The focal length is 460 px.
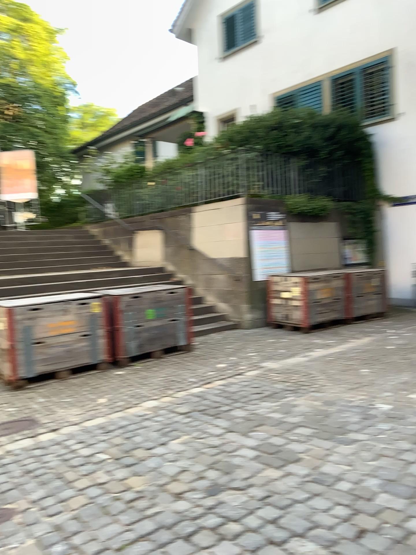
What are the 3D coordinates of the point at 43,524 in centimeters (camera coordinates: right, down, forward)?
(-88, 136, 247)

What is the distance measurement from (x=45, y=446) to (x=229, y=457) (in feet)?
4.82

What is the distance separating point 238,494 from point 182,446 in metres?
0.84

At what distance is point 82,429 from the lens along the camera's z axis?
387 centimetres

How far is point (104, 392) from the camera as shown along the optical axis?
4.94 metres

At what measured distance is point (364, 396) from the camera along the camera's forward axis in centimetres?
411

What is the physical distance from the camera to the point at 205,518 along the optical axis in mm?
2381

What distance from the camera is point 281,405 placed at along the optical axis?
13.3 feet

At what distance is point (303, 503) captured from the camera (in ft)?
7.99

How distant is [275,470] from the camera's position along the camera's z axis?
2.84 meters

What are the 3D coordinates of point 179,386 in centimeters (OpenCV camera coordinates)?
(-29, 123, 496)

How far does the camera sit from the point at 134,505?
260 cm

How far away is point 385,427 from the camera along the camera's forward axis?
337 cm

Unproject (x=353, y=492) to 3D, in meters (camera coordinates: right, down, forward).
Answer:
(0.79, 1.20, 2.50)
